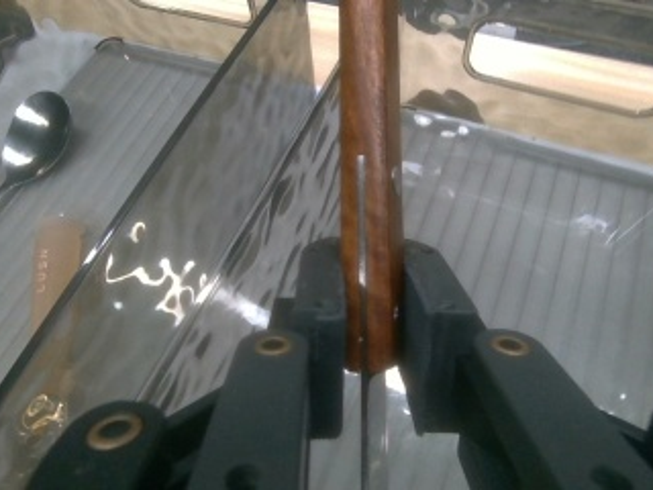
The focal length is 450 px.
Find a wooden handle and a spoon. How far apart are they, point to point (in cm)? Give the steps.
Wooden handle: at (368, 154), depth ≈ 9.1 cm
Spoon: at (9, 162), depth ≈ 22.1 cm
Gap across the image ≈ 17.0 cm
Depth gap = 22.1 - 9.1 = 13.0 cm
Total distance = √(gap across the image² + depth gap²) = √(17.0² + 13.0²) = 21.4 cm
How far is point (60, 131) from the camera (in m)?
0.226
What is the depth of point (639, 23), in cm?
16.0
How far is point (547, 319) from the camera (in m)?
0.183
